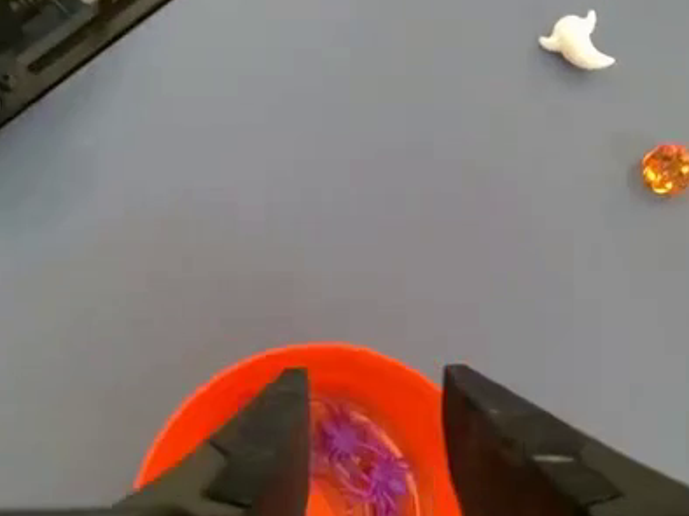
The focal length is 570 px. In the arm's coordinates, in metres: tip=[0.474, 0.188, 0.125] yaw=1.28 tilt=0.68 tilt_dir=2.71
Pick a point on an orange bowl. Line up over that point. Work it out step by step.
Orange bowl: pixel (359, 376)
Where the gripper would land: (310, 448)
Offset right in the image ≈ 0.014 m
Offset up in the image ≈ 0.023 m
Image right, in the arm's axes = (cos(yaw), sin(yaw)) = (cos(1.28), sin(1.28)) = (0.287, 0.958)
Image up, in the arm's axes = (-sin(yaw), cos(yaw)) = (-0.958, 0.287)
Move = offset right * image right + offset up * image up = 0.014 * (0.287, 0.958) + 0.023 * (-0.958, 0.287) = (-0.018, 0.020) m
Target = tip + move = (0.474, 0.188) + (-0.018, 0.020) = (0.456, 0.208) m
Distance to move = sqrt((-0.018)^2 + 0.020^2) = 0.027 m
Lined up before moving (within 0.02 m)? 0.027 >= 0.02, so no
